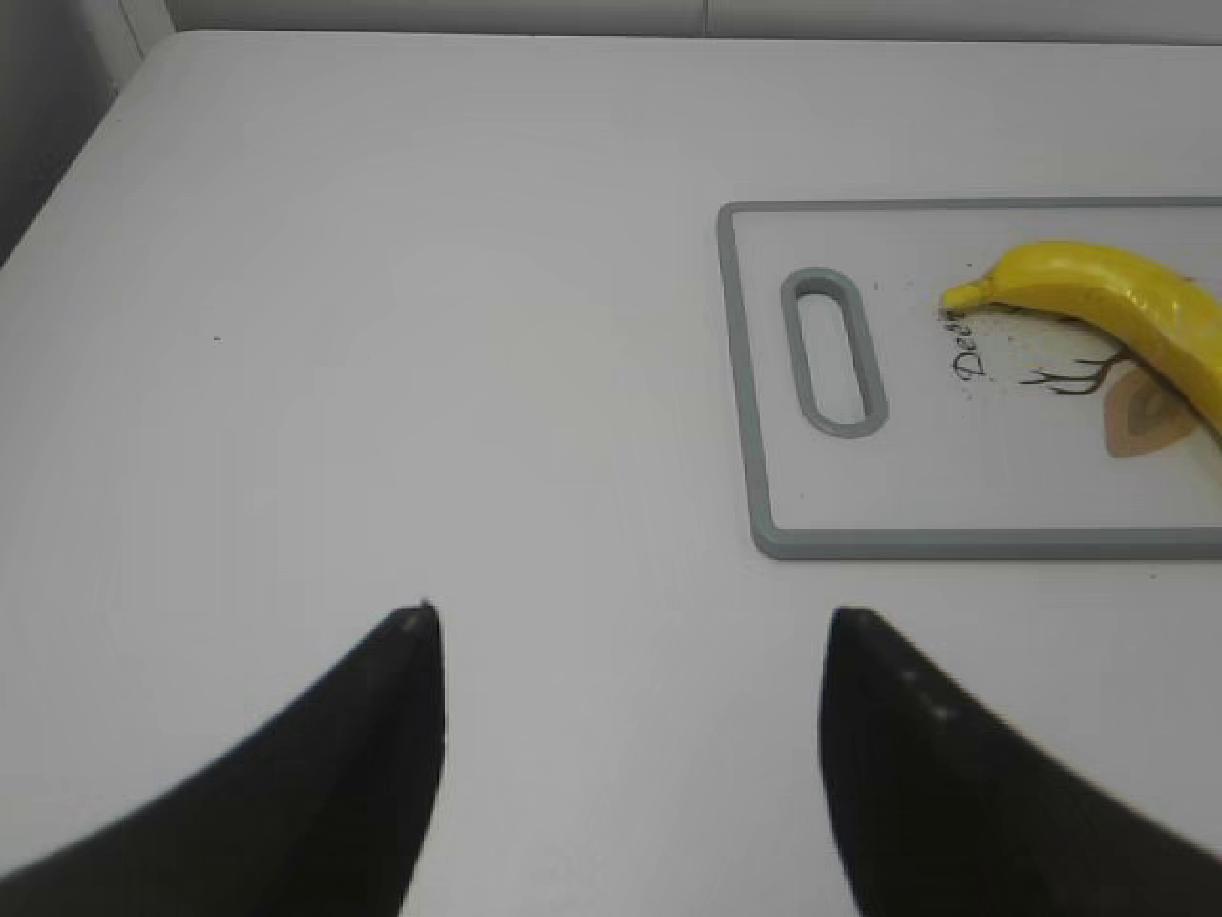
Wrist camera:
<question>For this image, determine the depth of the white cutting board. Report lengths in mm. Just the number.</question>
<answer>411</answer>
